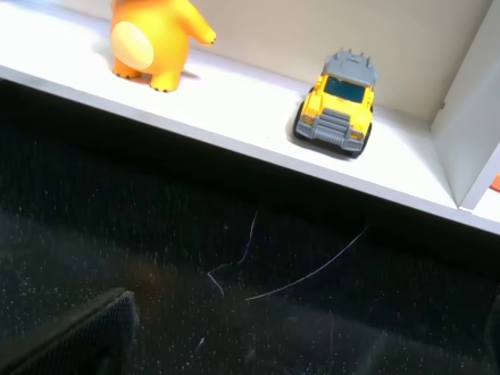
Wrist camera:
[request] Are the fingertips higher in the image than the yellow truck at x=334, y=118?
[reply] No.
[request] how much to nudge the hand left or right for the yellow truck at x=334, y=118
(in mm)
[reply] I'd say 21 mm to the right.
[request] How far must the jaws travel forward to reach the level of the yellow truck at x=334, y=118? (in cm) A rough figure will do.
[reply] 22 cm more.
